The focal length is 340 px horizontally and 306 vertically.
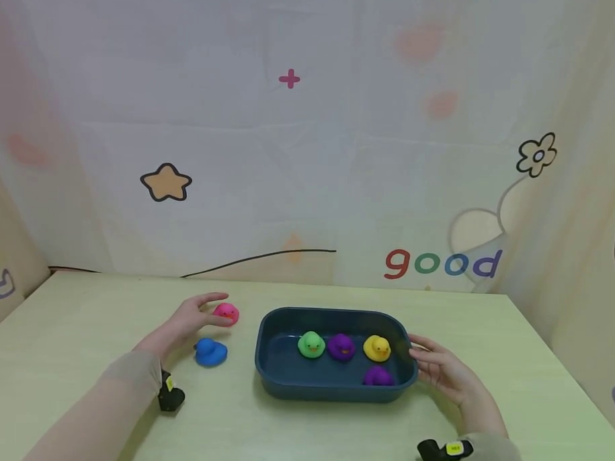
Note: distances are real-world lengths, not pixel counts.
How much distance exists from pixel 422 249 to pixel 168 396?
1.822 feet

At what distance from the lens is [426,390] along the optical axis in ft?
1.776

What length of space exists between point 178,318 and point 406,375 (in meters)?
0.388

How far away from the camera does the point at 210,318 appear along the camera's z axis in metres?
0.586

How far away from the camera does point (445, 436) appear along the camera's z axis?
0.472m

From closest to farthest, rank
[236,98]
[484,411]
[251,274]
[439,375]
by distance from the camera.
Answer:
[484,411]
[439,375]
[236,98]
[251,274]

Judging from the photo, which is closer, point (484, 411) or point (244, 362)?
point (484, 411)

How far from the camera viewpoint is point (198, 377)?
21.29 inches

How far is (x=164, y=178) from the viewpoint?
2.103 ft

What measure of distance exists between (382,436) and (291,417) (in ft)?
0.423

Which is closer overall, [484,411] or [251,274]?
[484,411]

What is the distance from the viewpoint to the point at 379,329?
2.087 feet

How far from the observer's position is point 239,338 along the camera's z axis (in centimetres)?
61.7

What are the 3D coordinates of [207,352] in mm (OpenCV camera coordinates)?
(-163, 220, 557)

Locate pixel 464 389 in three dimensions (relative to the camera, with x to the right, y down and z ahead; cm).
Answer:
(22.1, 24.9, 47.8)

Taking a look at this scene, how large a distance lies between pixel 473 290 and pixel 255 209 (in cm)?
53.1

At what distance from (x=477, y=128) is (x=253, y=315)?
1.865 ft

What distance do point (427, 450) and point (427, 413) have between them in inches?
3.07

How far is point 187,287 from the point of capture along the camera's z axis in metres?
0.749

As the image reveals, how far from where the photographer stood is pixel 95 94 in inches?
23.15

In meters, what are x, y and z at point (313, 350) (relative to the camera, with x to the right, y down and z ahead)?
(0.009, 0.223, 0.572)

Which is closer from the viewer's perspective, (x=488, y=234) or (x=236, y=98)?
(x=236, y=98)

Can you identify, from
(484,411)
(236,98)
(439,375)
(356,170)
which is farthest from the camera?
(356,170)
